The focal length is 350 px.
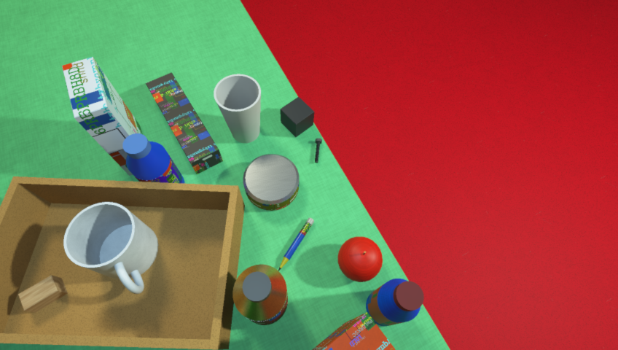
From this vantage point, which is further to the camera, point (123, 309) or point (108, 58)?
point (108, 58)

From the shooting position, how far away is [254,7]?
67.10 inches

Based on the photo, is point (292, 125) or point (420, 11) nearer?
point (292, 125)

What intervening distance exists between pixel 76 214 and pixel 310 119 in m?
0.388

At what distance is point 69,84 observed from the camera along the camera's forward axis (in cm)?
44.0

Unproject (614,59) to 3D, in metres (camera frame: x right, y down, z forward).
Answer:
(1.425, -0.539, 1.653)

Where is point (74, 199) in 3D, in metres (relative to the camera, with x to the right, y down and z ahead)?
(-0.343, 0.036, 0.519)

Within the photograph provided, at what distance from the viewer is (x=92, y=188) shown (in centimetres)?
48.0

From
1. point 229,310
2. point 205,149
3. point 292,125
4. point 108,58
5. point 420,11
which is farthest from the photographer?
point 420,11

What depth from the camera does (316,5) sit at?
172.9 centimetres

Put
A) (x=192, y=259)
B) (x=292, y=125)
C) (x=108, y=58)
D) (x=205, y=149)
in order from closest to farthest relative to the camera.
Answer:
1. (x=192, y=259)
2. (x=205, y=149)
3. (x=292, y=125)
4. (x=108, y=58)

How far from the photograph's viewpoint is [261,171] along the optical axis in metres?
0.538

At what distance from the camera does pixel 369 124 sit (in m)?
1.437

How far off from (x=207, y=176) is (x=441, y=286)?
3.025 feet

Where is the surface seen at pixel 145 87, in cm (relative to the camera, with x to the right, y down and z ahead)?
(-29.6, -15.9, 64.1)

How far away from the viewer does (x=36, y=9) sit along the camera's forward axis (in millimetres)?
714

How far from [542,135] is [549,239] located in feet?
1.460

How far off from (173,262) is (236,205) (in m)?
0.131

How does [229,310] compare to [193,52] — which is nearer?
[229,310]

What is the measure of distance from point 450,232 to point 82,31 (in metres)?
1.196

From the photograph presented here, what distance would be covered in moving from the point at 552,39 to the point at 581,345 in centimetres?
135.6

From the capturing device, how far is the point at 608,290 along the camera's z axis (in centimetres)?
118.5

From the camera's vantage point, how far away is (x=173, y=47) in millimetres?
685
